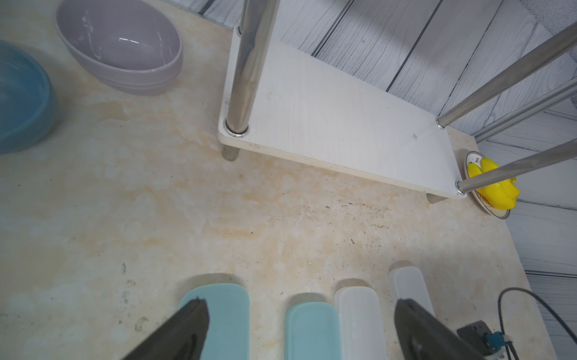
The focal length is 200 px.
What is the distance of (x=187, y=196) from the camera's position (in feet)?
0.84

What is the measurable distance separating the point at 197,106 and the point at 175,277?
0.727 ft

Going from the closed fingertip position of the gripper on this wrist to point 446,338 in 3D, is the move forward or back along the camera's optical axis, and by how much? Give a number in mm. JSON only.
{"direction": "back", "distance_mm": 30}

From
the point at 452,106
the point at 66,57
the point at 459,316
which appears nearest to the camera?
the point at 66,57

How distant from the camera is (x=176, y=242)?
0.23m

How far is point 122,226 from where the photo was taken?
0.22 m

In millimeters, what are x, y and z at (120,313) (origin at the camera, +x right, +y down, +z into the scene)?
(-171, 112, 196)

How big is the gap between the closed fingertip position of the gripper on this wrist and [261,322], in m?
0.18

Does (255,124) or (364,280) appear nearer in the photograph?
(255,124)

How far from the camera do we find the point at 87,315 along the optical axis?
0.19m

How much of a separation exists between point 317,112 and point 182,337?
11.78 inches

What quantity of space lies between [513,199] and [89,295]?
0.84m

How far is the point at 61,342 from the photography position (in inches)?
6.88

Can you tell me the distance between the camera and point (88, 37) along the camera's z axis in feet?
0.76

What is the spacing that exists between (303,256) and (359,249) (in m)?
0.11

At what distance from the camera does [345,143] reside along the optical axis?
1.040ft

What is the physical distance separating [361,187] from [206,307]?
0.34 m

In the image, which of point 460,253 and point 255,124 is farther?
point 460,253

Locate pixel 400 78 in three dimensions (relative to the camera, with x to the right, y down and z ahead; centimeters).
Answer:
(27.0, -27.1, 52.1)

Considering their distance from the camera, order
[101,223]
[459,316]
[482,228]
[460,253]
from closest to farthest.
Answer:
[101,223], [459,316], [460,253], [482,228]

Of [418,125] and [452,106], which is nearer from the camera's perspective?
[418,125]

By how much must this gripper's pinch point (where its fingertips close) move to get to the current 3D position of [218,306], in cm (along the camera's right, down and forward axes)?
(-8.5, 6.8, 12.5)

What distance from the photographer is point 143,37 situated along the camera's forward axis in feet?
0.87

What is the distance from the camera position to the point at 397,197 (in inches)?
16.74

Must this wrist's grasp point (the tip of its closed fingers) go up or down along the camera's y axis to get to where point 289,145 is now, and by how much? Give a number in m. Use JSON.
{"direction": "up", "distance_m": 0.107}

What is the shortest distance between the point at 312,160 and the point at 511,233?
0.72 metres

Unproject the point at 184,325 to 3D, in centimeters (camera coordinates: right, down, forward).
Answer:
(-4.3, 4.9, 7.8)
